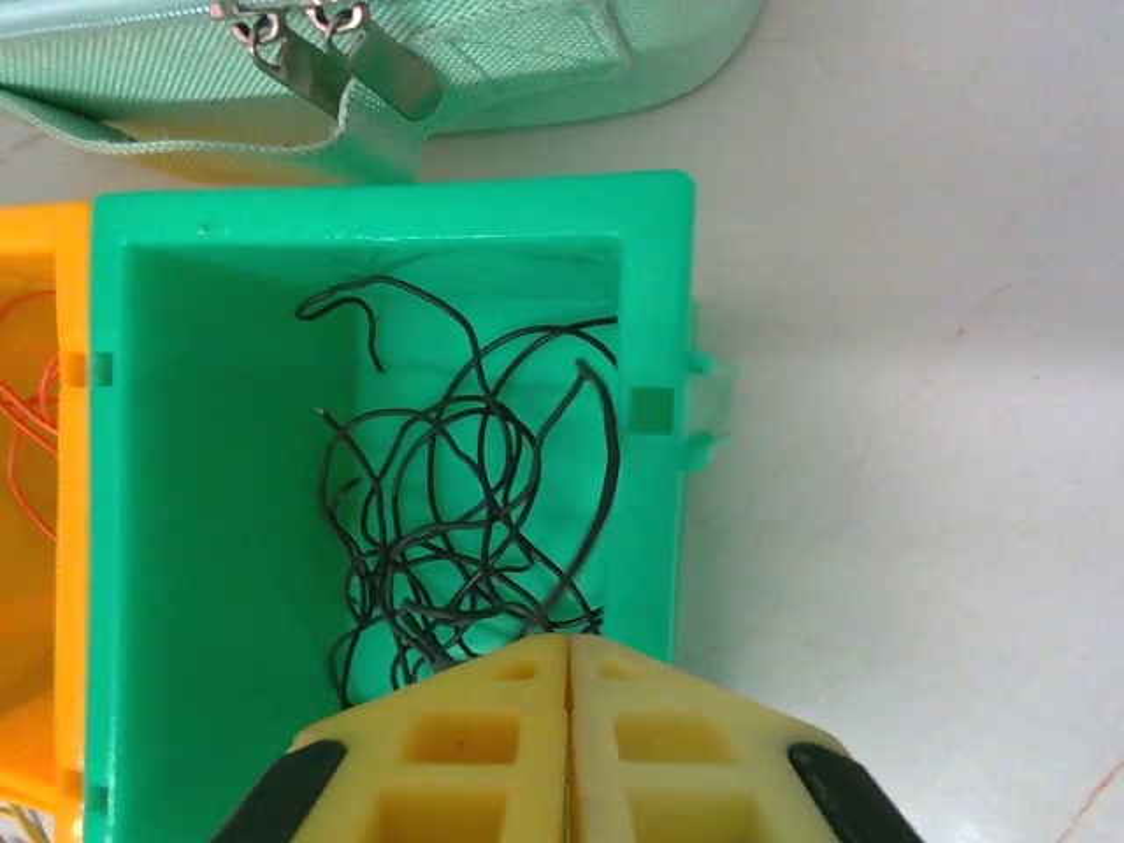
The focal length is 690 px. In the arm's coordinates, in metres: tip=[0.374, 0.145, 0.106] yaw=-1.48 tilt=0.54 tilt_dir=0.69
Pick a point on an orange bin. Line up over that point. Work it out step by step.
Orange bin: at (44, 241)
Where the gripper would land: (678, 542)
Offset right in the image ≈ -0.120 m
Offset up in the image ≈ 0.069 m
Image right, in the arm's axes = (cos(yaw), sin(yaw)) = (cos(-1.48), sin(-1.48)) = (0.091, -0.996)
Image up, in the arm's axes = (-sin(yaw), cos(yaw)) = (0.996, 0.091)
Move = offset right * image right + offset up * image up = -0.120 * (0.091, -0.996) + 0.069 * (0.996, 0.091) = (0.058, 0.126) m
Goal = tip + move = (0.374, 0.145) + (0.058, 0.126) = (0.432, 0.271) m
Distance to move = sqrt(0.058^2 + 0.126^2) = 0.139 m
Lined up to begin with (within 0.02 m)? 0.139 >= 0.02, so no
